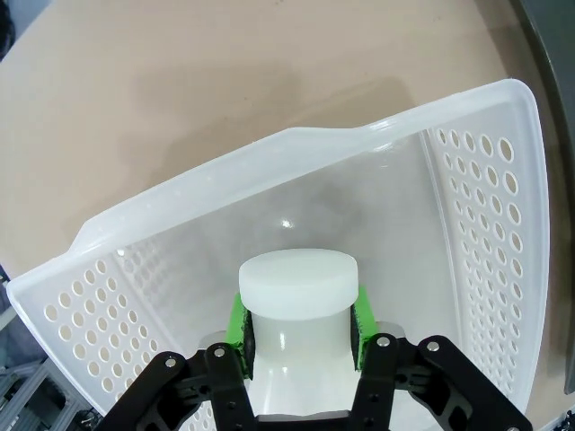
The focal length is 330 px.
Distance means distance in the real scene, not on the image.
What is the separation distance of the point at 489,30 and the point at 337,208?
0.13 m

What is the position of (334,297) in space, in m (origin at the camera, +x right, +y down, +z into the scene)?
(0.019, 0.031, 0.126)

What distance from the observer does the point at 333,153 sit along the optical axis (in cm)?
7.8

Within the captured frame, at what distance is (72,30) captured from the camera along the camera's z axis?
0.13m

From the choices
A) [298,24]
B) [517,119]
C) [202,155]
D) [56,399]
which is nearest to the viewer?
[517,119]

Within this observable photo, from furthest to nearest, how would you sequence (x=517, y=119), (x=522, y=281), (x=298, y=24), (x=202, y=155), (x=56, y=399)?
(x=56, y=399)
(x=202, y=155)
(x=298, y=24)
(x=522, y=281)
(x=517, y=119)

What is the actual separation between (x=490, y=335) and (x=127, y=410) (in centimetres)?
18.0

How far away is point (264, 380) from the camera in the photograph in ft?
0.43

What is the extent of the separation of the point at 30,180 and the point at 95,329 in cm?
10.8

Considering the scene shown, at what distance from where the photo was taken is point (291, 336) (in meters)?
0.13

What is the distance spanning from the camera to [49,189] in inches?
6.42

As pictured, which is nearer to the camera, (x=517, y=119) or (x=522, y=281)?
(x=517, y=119)

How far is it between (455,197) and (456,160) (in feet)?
0.08

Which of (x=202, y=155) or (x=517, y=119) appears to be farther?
(x=202, y=155)

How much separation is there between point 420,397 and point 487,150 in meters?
0.09

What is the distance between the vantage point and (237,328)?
0.12 meters

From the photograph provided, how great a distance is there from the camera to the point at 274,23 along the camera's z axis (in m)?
0.13

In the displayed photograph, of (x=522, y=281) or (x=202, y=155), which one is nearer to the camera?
(x=522, y=281)

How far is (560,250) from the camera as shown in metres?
0.17

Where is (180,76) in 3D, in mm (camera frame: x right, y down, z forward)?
(-51, -68, 140)

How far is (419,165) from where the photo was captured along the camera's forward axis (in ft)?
0.49

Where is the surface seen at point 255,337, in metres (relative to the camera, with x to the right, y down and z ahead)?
(-0.014, 0.051, 0.134)
